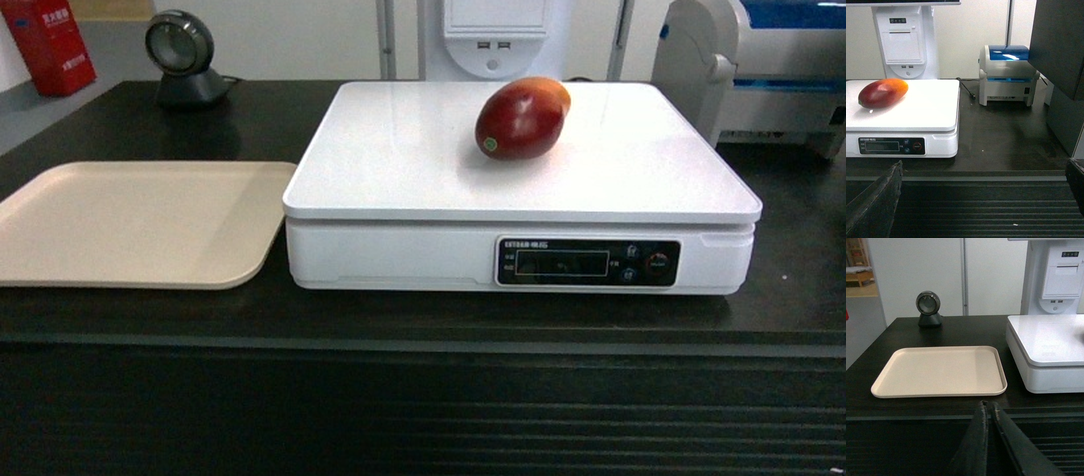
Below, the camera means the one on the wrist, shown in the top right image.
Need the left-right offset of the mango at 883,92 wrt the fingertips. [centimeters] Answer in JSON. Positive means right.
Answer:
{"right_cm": -18.2}
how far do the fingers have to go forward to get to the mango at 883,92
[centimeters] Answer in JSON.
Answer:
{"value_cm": 31.6}
